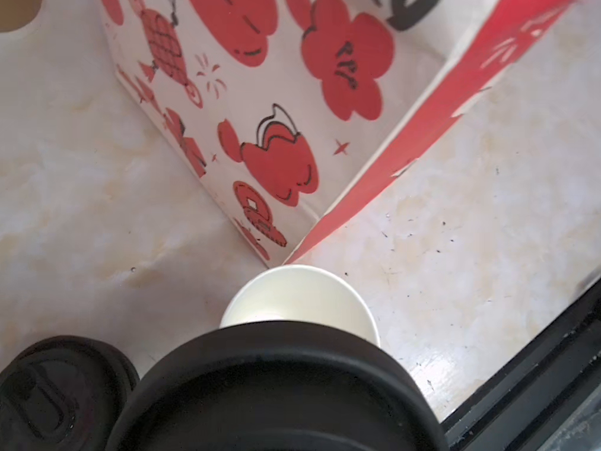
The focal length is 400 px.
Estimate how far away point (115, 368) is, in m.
0.26
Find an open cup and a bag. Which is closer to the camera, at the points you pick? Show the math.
Open cup: pixel (302, 299), depth: about 23.1 cm
Bag: pixel (268, 53), depth: about 15.8 cm
Compare the depths: 15.8 < 23.1
Closer to the camera: bag
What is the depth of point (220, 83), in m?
0.19
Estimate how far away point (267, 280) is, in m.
0.21
